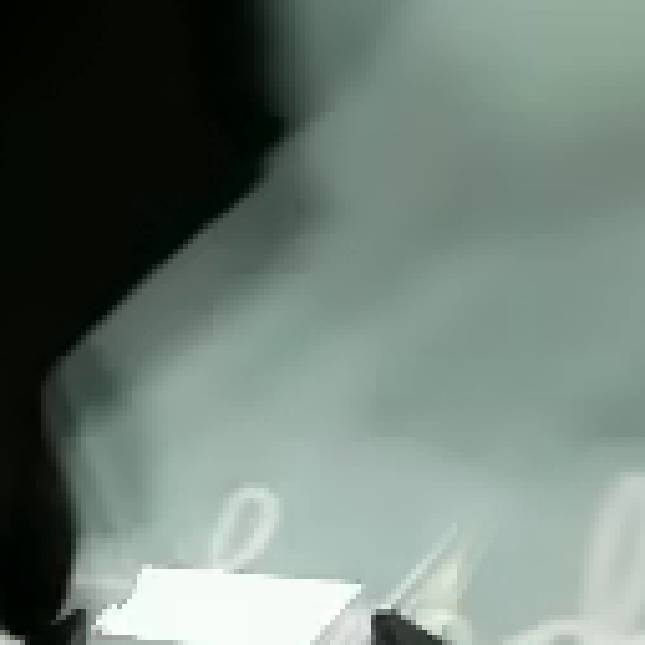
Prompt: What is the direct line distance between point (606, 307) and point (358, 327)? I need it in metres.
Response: 0.039

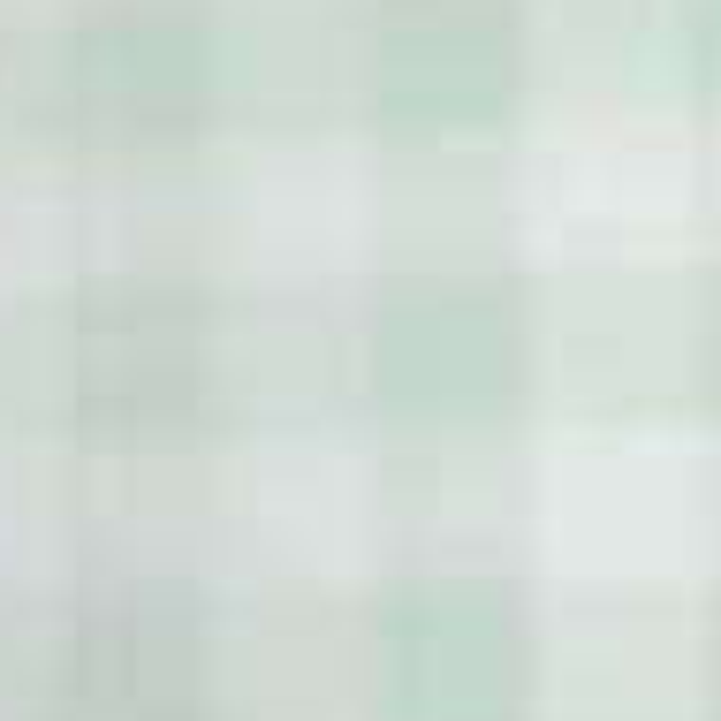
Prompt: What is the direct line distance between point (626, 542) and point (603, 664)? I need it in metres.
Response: 0.030

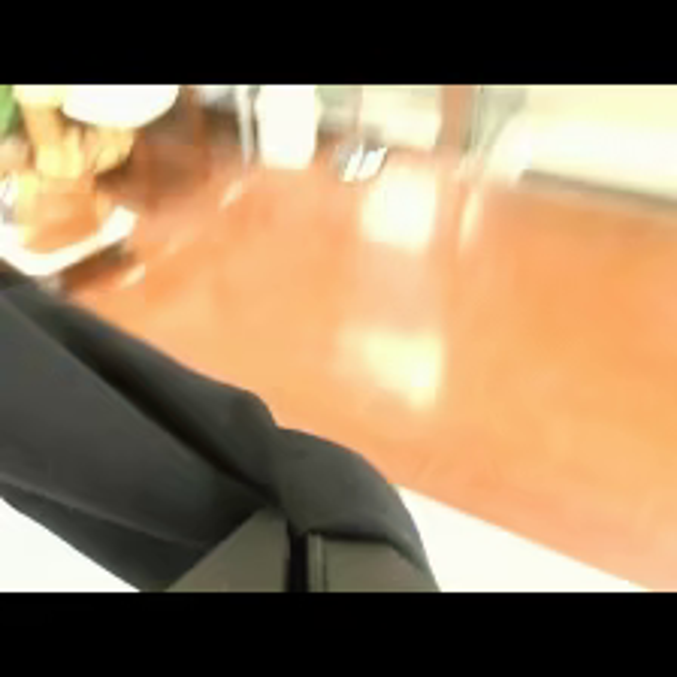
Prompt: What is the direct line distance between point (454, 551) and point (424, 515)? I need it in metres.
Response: 0.058

